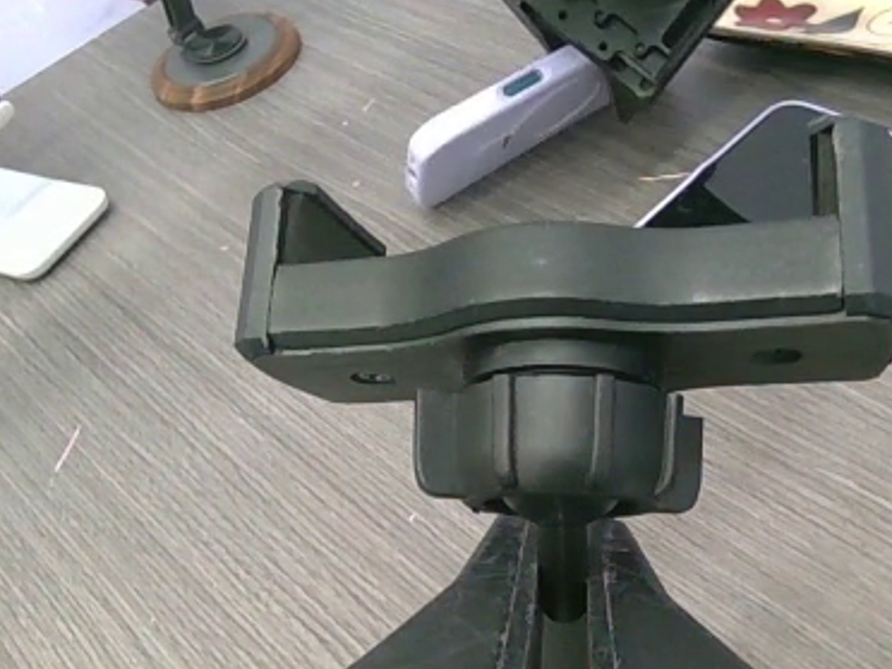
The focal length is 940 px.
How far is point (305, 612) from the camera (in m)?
0.334
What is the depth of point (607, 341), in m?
0.104
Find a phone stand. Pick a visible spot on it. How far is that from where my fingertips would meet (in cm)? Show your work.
Where the fingertips would meet: pixel (563, 544), depth ≈ 14.9 cm
Phone stand: pixel (219, 65), depth ≈ 55.0 cm
Ahead = object depth - fingertip depth = 55.0 - 14.9 = 40.1 cm
Right of the fingertips ≈ -21.1 cm
Down from the fingertips ≈ -23.3 cm
Straight-line distance = √(ahead² + right² + down²) = √(40.1² + (-21.1)² + (-23.3)²) = 51.0 cm
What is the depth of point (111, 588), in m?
0.355
